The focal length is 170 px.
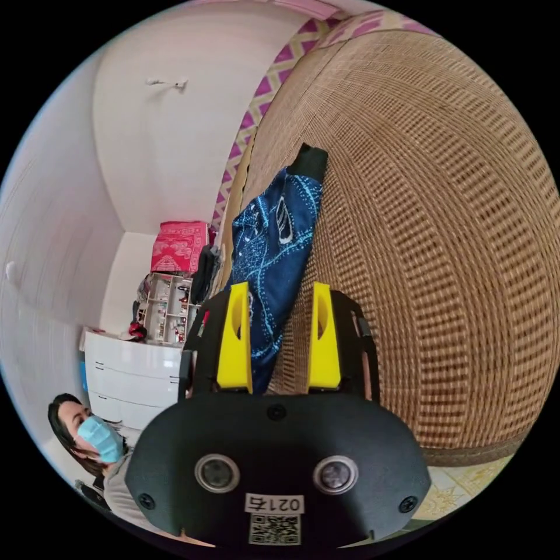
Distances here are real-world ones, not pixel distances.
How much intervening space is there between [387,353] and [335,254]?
0.129 m

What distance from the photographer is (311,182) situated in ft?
0.737

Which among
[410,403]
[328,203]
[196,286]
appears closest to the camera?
[410,403]

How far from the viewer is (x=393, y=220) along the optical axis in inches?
5.04

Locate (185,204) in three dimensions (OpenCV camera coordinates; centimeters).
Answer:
(-160.7, -135.5, 227.2)

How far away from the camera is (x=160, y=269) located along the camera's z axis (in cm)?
244.8

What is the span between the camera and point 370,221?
0.499 feet

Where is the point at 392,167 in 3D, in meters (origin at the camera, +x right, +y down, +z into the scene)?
(0.114, -0.124, 0.123)

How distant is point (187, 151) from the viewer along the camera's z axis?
1398 millimetres

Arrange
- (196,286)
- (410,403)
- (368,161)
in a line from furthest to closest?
(196,286) → (368,161) → (410,403)

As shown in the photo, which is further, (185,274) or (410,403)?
(185,274)

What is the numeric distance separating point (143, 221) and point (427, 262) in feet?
12.977

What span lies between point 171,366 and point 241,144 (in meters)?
3.129

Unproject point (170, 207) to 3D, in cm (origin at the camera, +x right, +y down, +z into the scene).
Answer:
(-194.6, -135.3, 228.2)

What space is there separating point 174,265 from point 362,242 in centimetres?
312.0

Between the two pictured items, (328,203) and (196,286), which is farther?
(196,286)

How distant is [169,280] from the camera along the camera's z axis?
108.93 inches

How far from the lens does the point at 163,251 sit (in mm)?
2508

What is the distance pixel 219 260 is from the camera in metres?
1.039

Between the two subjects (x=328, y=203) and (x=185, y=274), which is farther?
(x=185, y=274)

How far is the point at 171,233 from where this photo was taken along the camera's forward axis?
2600 mm

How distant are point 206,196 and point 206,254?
5.862ft

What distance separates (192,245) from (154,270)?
837 mm
